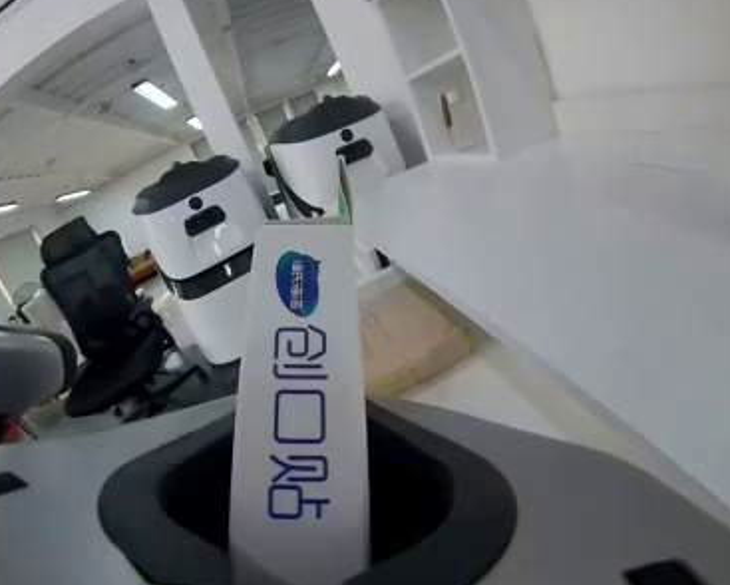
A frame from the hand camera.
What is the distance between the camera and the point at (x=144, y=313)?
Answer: about 117.3 cm
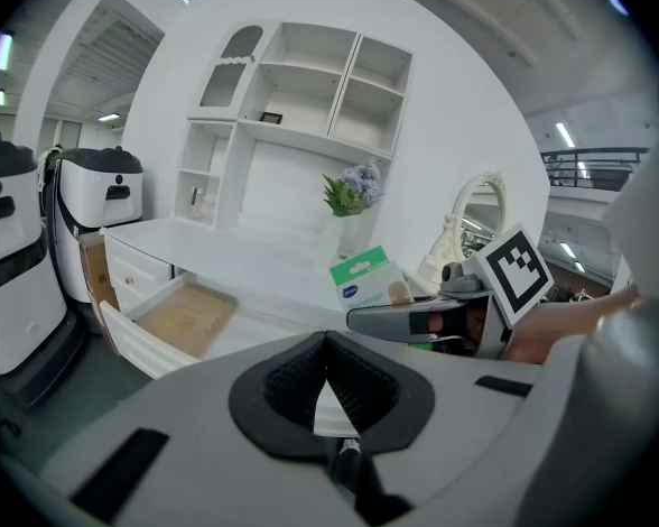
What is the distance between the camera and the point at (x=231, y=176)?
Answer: about 66.7 cm
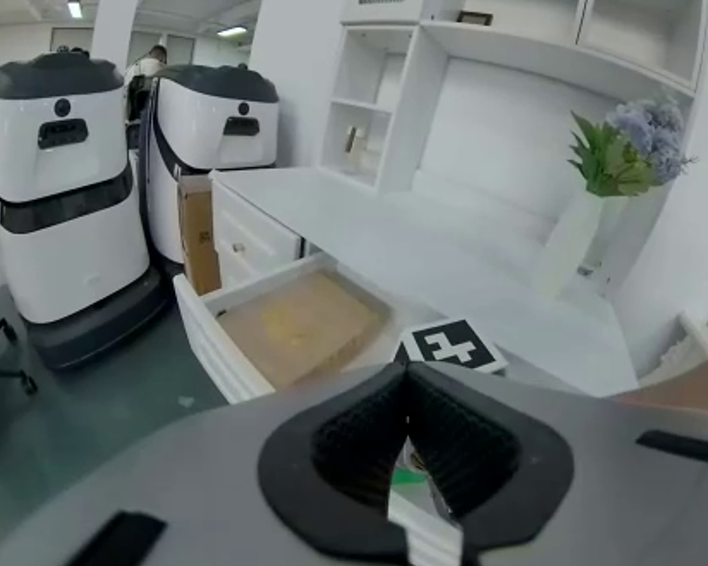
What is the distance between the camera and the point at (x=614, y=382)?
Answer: about 25.1 cm
